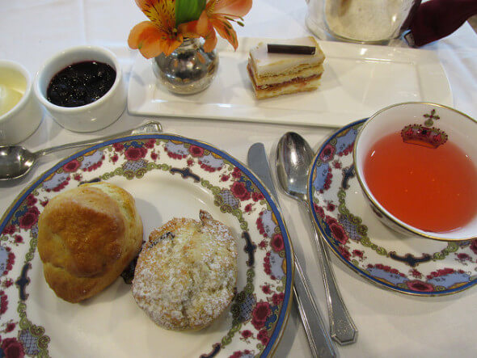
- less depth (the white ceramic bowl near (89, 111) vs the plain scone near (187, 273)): The plain scone.
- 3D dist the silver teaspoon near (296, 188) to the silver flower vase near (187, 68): 0.130 m.
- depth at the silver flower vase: 0.323 m.
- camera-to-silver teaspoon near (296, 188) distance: 0.292 m.
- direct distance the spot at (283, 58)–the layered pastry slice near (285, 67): 0.007 m.
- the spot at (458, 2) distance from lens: 0.353 m.
